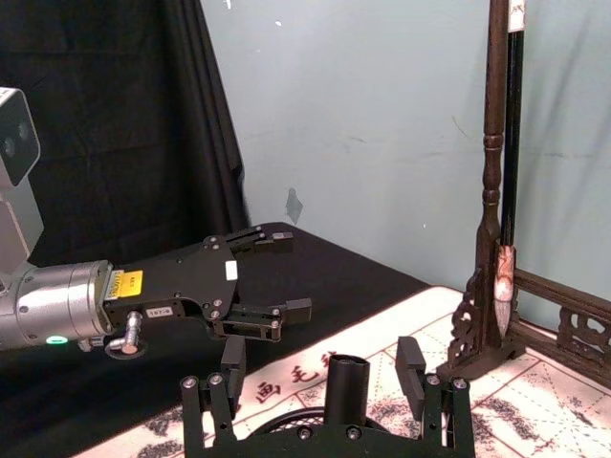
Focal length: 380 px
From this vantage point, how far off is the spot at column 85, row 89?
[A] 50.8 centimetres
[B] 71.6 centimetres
[B] 71.6 centimetres

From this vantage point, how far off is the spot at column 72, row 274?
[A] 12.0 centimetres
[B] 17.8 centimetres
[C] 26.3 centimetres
[C] 26.3 centimetres

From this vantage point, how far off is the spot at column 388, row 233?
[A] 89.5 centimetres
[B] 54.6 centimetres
[B] 54.6 centimetres

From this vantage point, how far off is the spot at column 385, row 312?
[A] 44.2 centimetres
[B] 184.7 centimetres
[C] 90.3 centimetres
[A] 44.2 centimetres

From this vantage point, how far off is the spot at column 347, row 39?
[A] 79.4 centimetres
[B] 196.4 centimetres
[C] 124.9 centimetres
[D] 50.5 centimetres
[D] 50.5 centimetres

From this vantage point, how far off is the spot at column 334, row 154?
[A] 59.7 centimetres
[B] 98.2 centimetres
[A] 59.7 centimetres

